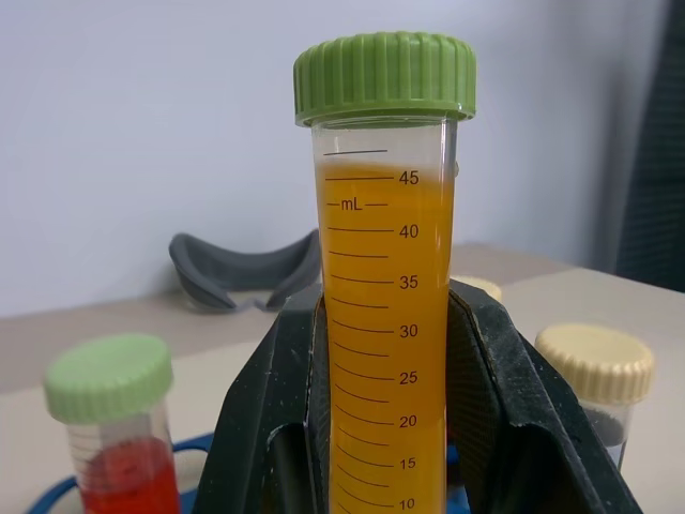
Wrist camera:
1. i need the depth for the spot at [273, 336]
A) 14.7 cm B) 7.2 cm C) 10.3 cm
B)
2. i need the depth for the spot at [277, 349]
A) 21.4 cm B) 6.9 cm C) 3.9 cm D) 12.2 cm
B)
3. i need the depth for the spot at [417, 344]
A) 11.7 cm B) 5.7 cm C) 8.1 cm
C)
